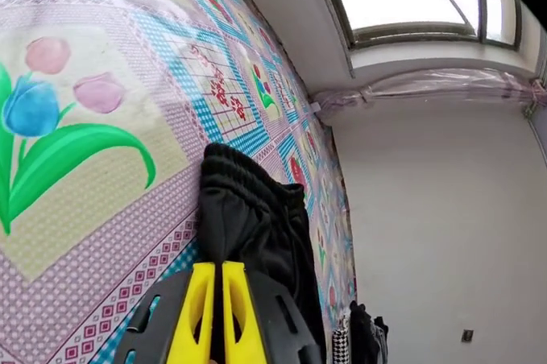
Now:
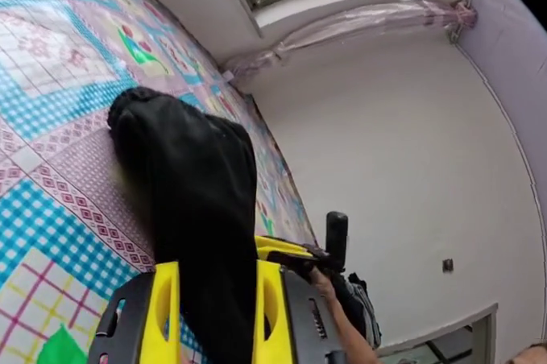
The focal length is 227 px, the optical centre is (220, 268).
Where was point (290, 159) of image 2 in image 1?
[351, 197]
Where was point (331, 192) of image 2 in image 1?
[381, 238]
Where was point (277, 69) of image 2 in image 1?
[360, 110]
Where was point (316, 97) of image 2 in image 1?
[389, 146]
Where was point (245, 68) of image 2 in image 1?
[332, 102]
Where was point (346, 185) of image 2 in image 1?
[395, 235]
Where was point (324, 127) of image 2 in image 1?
[390, 176]
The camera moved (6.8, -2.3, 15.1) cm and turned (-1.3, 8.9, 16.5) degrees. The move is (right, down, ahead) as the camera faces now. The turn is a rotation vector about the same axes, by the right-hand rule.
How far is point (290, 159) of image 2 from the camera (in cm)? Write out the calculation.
In image 1: (351, 197)
Lens distortion: too large to triangulate
Depth ≈ 152.4 cm
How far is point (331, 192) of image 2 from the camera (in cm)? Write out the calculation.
In image 1: (381, 238)
Lens distortion: too large to triangulate
Depth ≈ 144.5 cm
